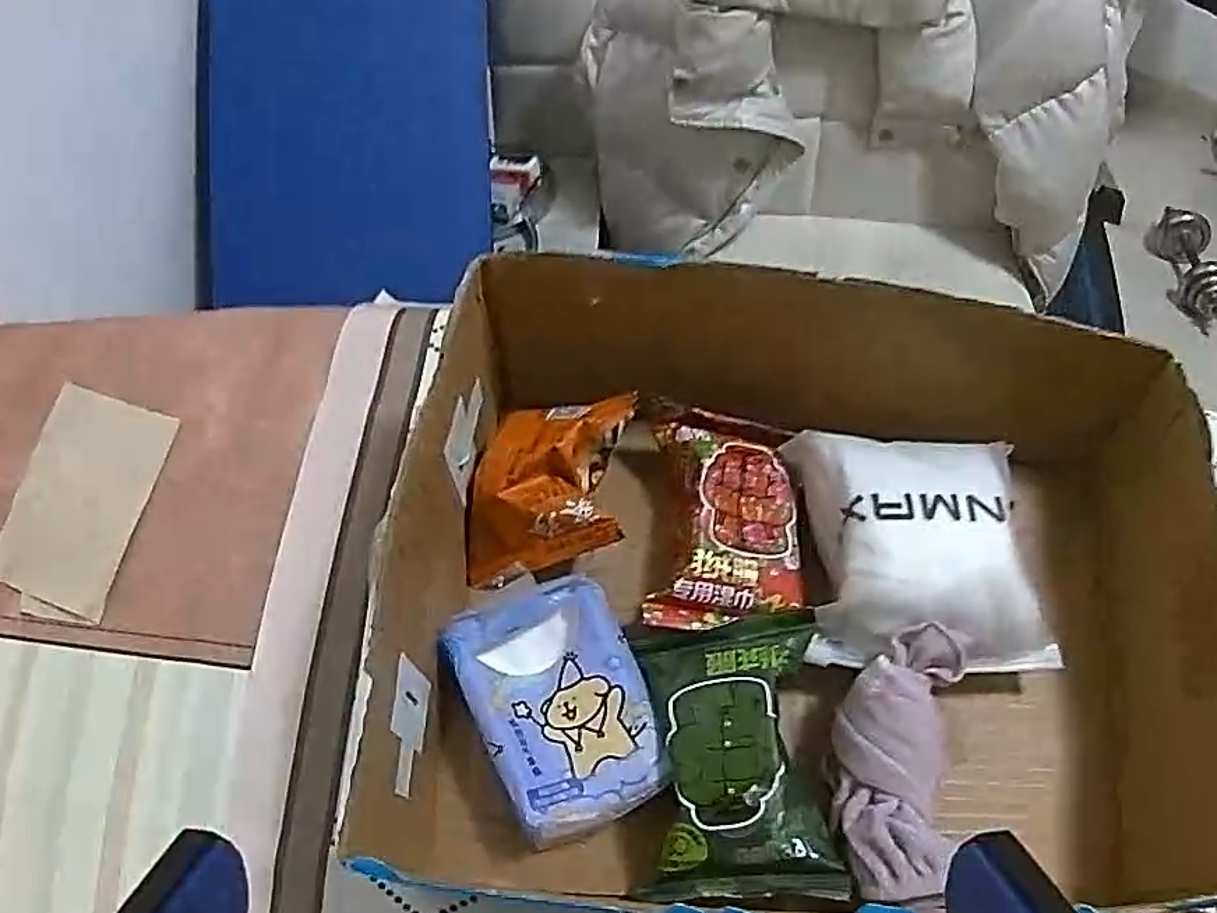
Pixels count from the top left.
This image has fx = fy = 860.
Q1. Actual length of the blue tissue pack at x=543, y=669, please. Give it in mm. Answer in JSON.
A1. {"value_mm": 100}

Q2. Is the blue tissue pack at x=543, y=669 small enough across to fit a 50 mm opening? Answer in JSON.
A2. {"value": false}

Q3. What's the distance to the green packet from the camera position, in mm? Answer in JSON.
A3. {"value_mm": 304}

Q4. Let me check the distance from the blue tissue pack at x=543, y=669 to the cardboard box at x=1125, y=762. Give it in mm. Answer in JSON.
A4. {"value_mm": 278}

